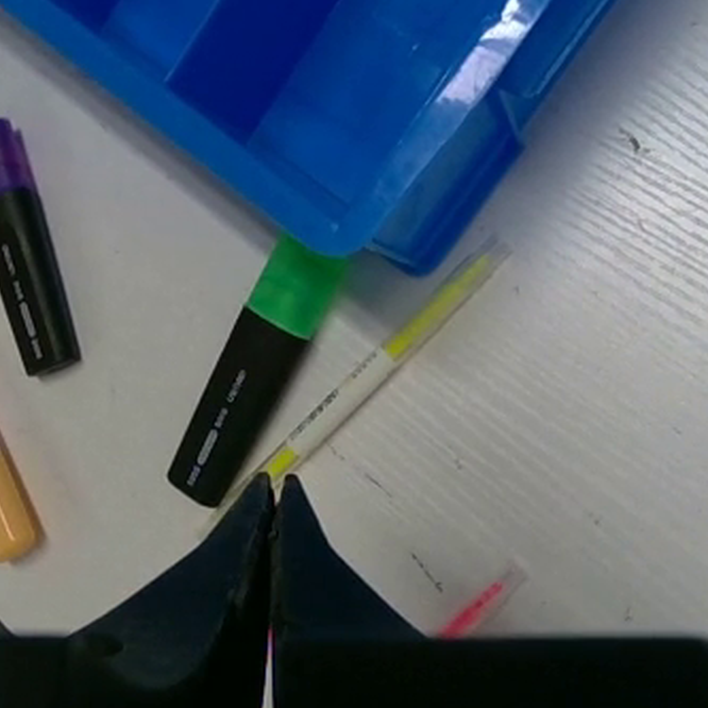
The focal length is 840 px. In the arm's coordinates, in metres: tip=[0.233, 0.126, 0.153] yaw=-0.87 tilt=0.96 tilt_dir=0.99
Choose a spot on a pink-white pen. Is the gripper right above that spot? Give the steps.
Pink-white pen: pixel (492, 598)
Where the gripper would land: (452, 455)
Gap right in the image ≈ 0.013 m
Gap up in the image ≈ -0.046 m
Image right, in the arm's axes = (cos(yaw), sin(yaw)) = (cos(-0.87), sin(-0.87)) = (0.645, -0.764)
Image up, in the arm's axes = (-sin(yaw), cos(yaw)) = (0.764, 0.645)
Move = gap right * image right + gap up * image up = 0.013 * (0.645, -0.764) + (-0.046) * (0.764, 0.645) = (-0.027, -0.040) m
New position = tip + move = (0.233, 0.126) + (-0.027, -0.040) = (0.206, 0.086) m
Distance to move = sqrt((-0.027)^2 + (-0.040)^2) = 0.048 m
Lined up (within 0.02 m)? 0.048 >= 0.02, so no
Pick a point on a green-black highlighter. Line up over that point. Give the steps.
Green-black highlighter: pixel (290, 302)
Where the gripper would land: (452, 455)
Gap right in the image ≈ -0.053 m
Gap up in the image ≈ 0.052 m
Image right, in the arm's axes = (cos(yaw), sin(yaw)) = (cos(-0.87), sin(-0.87)) = (0.645, -0.764)
Image up, in the arm's axes = (-sin(yaw), cos(yaw)) = (0.764, 0.645)
Move = gap right * image right + gap up * image up = -0.053 * (0.645, -0.764) + 0.052 * (0.764, 0.645) = (0.006, 0.074) m
New position = tip + move = (0.233, 0.126) + (0.006, 0.074) = (0.239, 0.200) m
Distance to move = sqrt(0.006^2 + 0.074^2) = 0.074 m
Lined up before moving (within 0.02 m)? 0.074 >= 0.02, so no
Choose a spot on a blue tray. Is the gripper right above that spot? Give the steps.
Blue tray: pixel (349, 41)
Where the gripper would land: (452, 455)
Gap right in the image ≈ -0.034 m
Gap up in the image ≈ 0.143 m
Image right, in the arm's axes = (cos(yaw), sin(yaw)) = (cos(-0.87), sin(-0.87)) = (0.645, -0.764)
Image up, in the arm's axes = (-sin(yaw), cos(yaw)) = (0.764, 0.645)
Move = gap right * image right + gap up * image up = -0.034 * (0.645, -0.764) + 0.143 * (0.764, 0.645) = (0.087, 0.118) m
New position = tip + move = (0.233, 0.126) + (0.087, 0.118) = (0.320, 0.244) m
Distance to move = sqrt(0.087^2 + 0.118^2) = 0.147 m
Lined up (within 0.02 m)? 0.147 >= 0.02, so no
